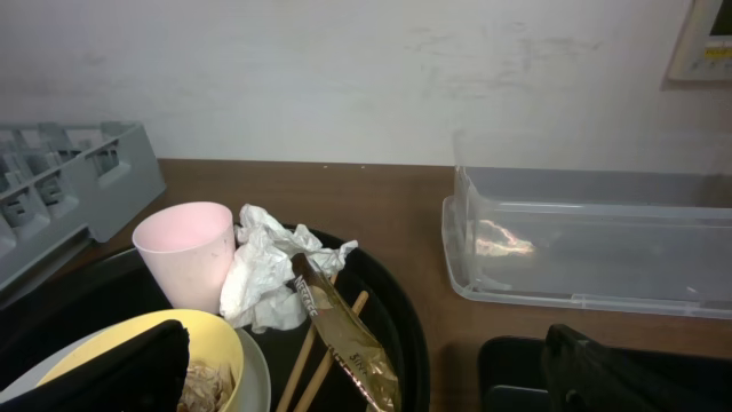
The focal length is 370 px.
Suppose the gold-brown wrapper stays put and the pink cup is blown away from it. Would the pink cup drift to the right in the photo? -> No.
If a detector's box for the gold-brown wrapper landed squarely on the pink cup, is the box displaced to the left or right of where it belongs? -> Left.
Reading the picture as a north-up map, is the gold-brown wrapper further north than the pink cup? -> No.
